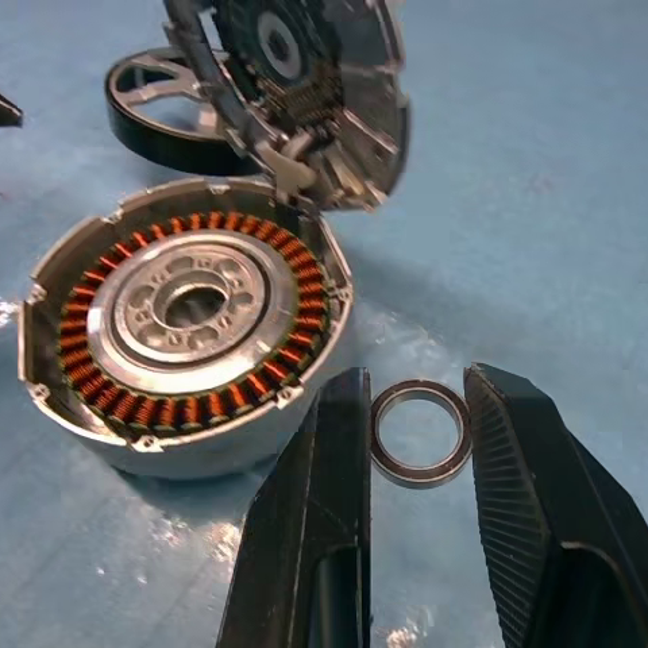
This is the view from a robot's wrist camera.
Swinging the camera to the left, is the round scratched motor housing lost from view earlier or later than the middle of the current shot?
later

If a divider is placed between the round scratched motor housing and the lid, on which side of it in the image does the round scratched motor housing end up, left or right?
left

